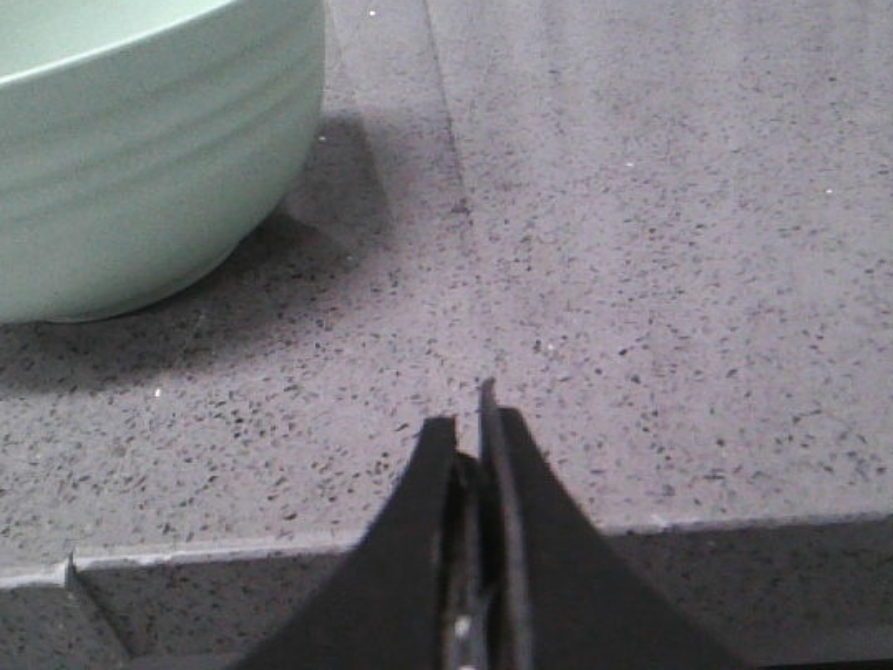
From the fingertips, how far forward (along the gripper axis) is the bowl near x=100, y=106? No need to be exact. Approximately 10 centimetres.
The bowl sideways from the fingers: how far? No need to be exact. 9 centimetres to the left.
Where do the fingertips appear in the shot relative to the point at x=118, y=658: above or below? Above.
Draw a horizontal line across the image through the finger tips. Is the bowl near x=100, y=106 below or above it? Above.
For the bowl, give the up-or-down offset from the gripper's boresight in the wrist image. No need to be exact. 3 centimetres up.
